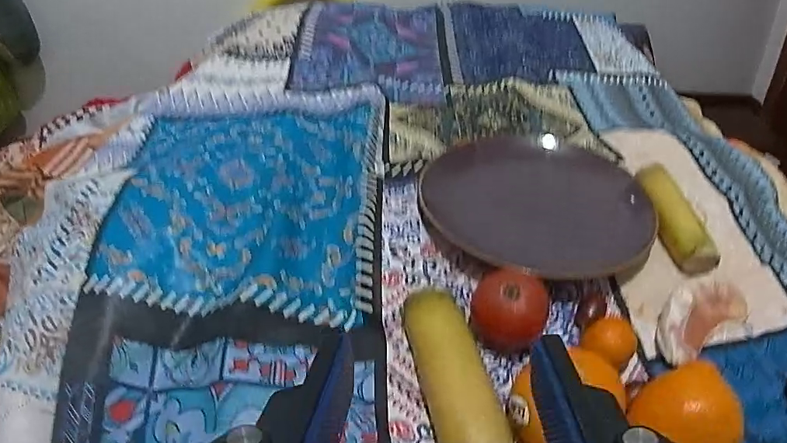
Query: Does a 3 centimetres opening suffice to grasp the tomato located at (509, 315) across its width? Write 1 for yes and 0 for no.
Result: 0
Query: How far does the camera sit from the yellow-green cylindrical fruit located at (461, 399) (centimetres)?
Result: 23.2 centimetres
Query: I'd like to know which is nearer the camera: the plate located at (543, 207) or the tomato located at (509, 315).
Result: The tomato
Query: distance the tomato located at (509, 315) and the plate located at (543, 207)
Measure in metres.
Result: 0.141 metres
